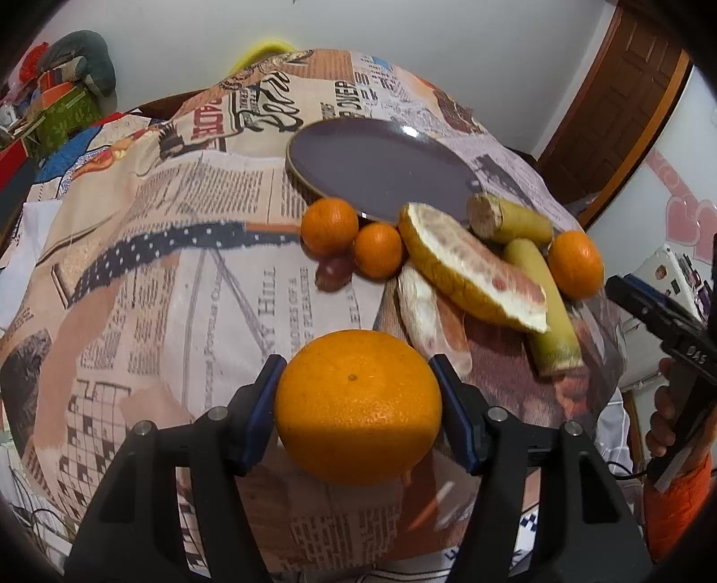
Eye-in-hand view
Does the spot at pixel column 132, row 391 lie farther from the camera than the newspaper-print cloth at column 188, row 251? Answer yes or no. No.
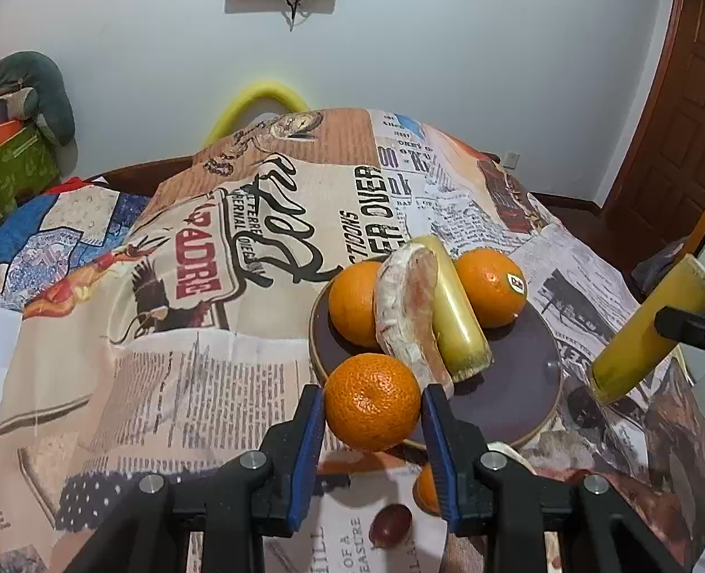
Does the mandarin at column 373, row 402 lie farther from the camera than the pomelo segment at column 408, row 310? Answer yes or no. No.
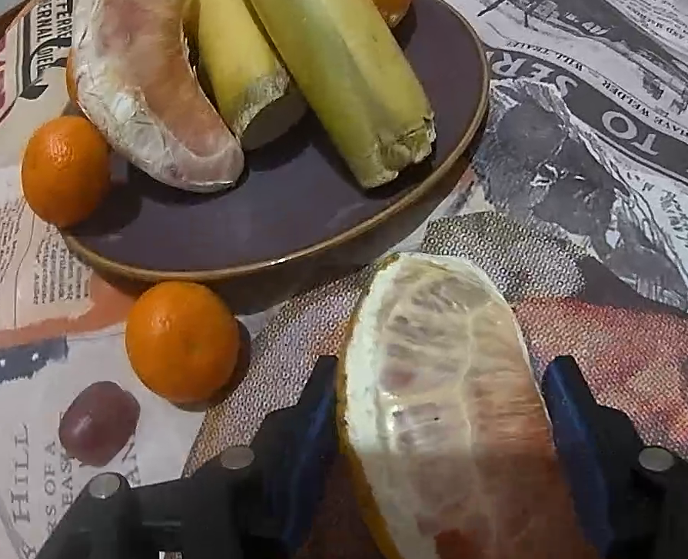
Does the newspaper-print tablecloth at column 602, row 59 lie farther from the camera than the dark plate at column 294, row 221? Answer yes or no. Yes.
